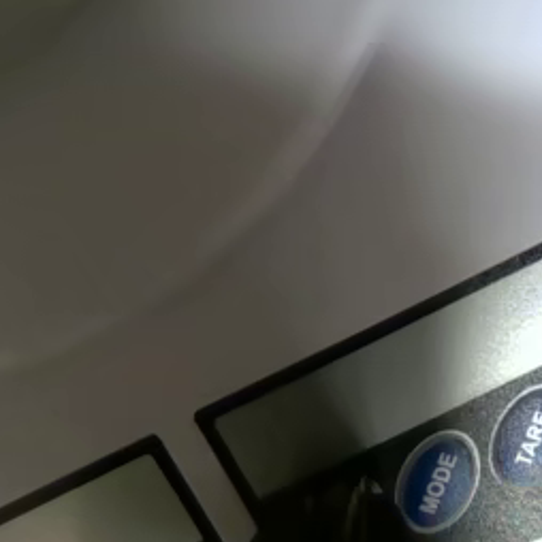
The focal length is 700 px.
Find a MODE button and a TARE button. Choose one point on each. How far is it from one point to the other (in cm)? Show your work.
MODE button: at (429, 476), depth: about 9.6 cm
TARE button: at (534, 436), depth: about 9.6 cm
Offset across the image: about 1.5 cm
Depth offset = 9.6 - 9.6 = 0.0 cm
Total distance = sqrt(offset across the image^2 + depth offset^2) = sqrt(1.5^2 + 0.0^2) = 1.5 cm
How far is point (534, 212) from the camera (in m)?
0.090
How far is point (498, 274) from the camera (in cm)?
9.1
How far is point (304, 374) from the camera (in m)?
0.092
